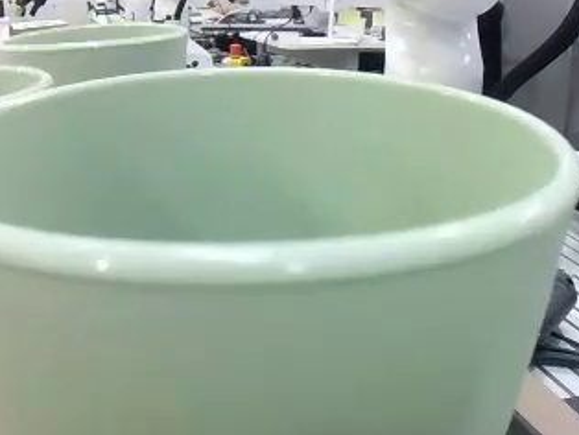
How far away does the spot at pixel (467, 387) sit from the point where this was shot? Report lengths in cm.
6.1 centimetres

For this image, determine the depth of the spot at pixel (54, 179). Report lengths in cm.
10.1 centimetres

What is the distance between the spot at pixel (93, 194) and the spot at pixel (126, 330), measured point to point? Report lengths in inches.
2.5 inches

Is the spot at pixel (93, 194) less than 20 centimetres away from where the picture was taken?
yes

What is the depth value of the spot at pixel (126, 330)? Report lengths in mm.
50 millimetres

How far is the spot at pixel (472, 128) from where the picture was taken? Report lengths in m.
0.095 metres

